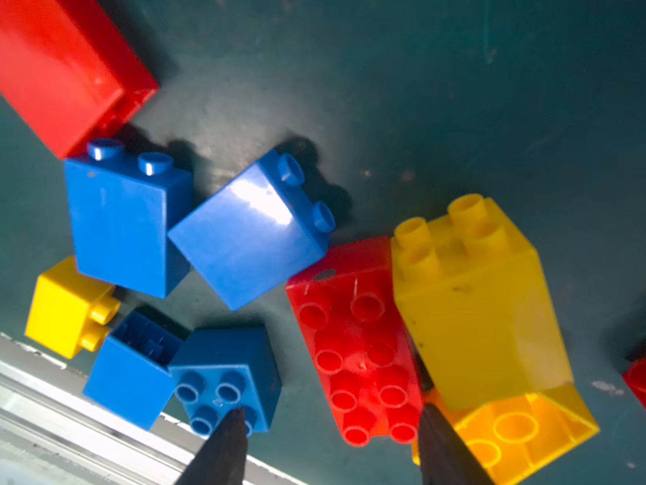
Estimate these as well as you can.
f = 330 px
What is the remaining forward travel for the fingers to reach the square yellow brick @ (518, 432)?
7 millimeters
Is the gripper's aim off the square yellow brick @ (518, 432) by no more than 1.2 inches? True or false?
false
